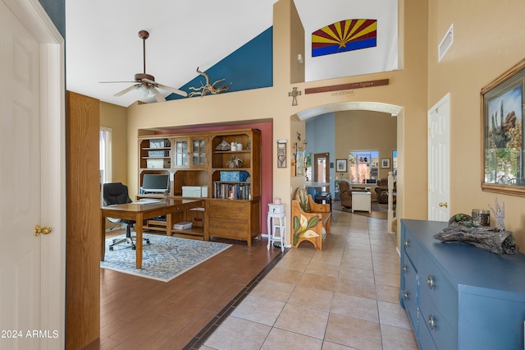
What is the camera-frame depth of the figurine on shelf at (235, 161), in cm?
484.0
